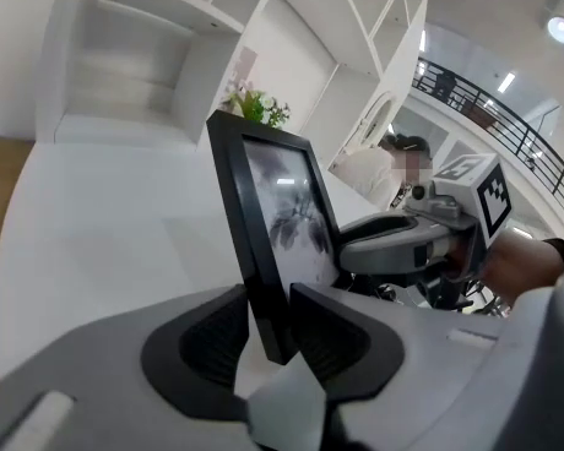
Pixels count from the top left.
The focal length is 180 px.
Q1. Looking at this photo, what's the depth of point x=411, y=128 in inches? Reply in plain English.
A1. 135.7 in from the camera.

Q2. I want to know how far point x=231, y=80 is from the camera. Use inches. Reply in plain English.
A2. Approximately 16.9 in.

Q3. Along the viewing direction, how far away is point x=118, y=208 in inches? Reply in plain English.
A3. Looks like 6.2 in.

Q4. Please determine whether point x=218, y=238 is closer to the camera than point x=353, y=148. (yes/no)
A4. Yes.

Q5. What's the camera's distance to point x=266, y=145 in inches? Reply in plain English.
A5. It's about 5.0 in away.

Q6. Find the distance between point x=193, y=104 and the camera. Use inches. Reply in plain English.
A6. Approximately 12.7 in.

Q7. Estimate, in the real 3D scene, the distance from point x=193, y=104 to point x=353, y=148. Use inches. Reply in plain English.
A7. My estimate is 62.4 in.

